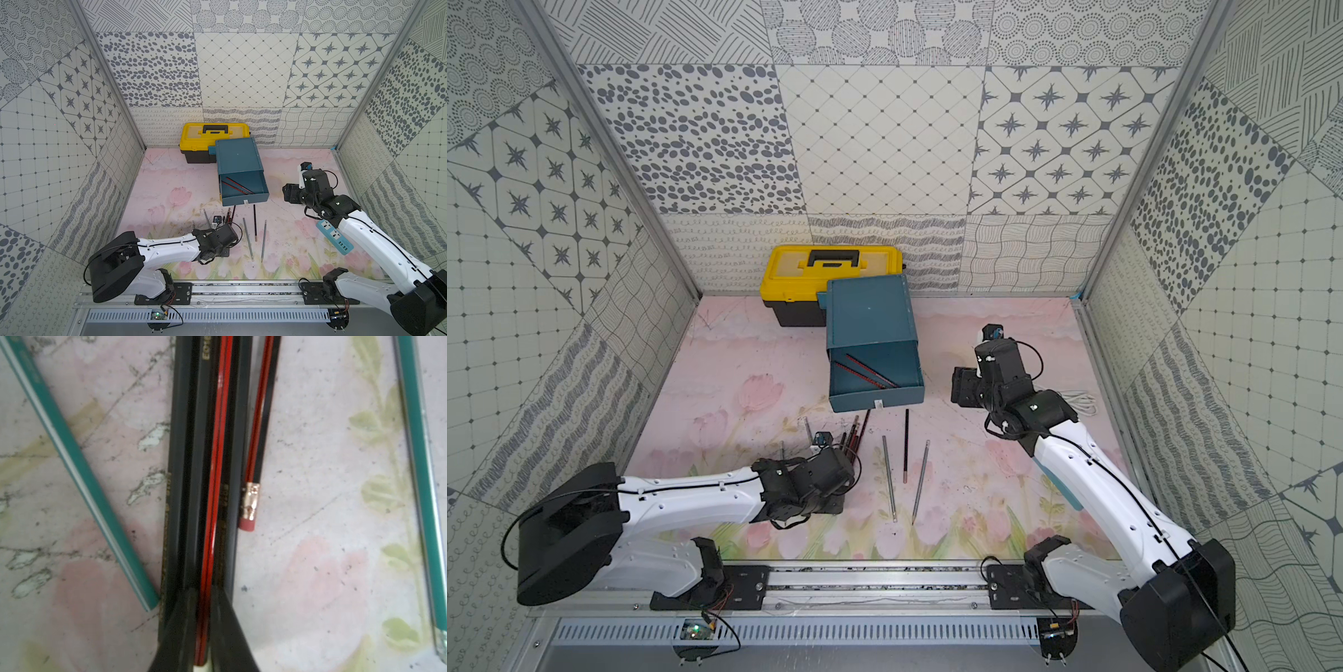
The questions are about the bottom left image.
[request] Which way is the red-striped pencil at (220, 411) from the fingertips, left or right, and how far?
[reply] right: 0.7 centimeters
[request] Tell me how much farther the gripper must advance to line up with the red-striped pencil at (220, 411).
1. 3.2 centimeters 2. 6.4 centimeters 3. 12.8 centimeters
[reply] 1
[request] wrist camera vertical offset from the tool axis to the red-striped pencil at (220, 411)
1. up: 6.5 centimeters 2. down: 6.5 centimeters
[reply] 1
